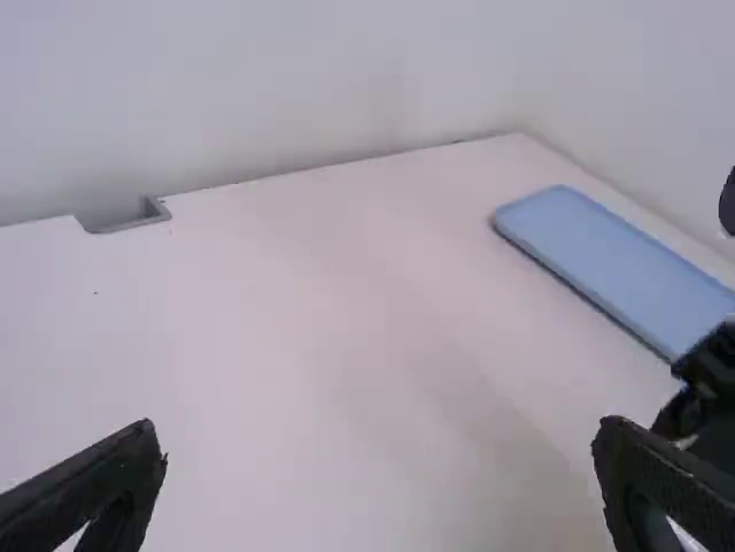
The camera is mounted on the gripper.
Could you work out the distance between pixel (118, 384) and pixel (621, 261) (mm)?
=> 601
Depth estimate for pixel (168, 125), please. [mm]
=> 385
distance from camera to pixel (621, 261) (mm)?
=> 606
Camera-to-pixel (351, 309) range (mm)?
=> 372
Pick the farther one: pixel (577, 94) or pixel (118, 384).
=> pixel (577, 94)
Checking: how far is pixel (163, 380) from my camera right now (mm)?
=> 272
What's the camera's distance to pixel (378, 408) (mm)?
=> 308
